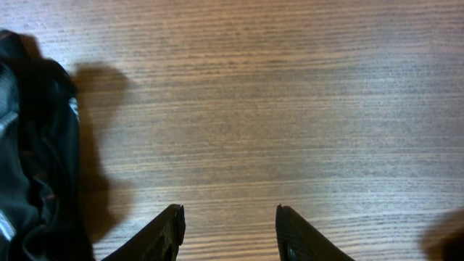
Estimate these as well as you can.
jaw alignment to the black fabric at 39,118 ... 11.7 centimeters to the left and 1.8 centimeters up
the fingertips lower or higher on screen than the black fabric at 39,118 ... lower
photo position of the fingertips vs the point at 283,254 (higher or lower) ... higher
